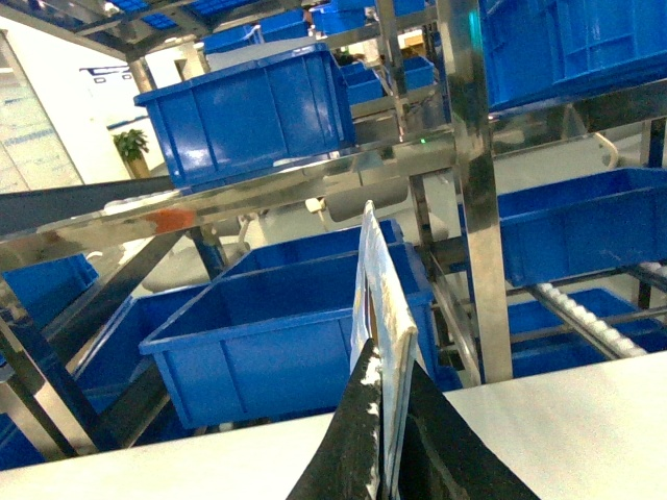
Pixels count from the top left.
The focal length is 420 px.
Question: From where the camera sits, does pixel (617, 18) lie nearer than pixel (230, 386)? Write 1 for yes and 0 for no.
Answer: 1

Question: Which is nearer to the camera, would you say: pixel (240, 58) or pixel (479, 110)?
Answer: Pixel (479, 110)

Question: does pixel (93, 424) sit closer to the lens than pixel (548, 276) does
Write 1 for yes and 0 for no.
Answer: 1

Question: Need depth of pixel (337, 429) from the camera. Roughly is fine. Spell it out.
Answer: Seven centimetres

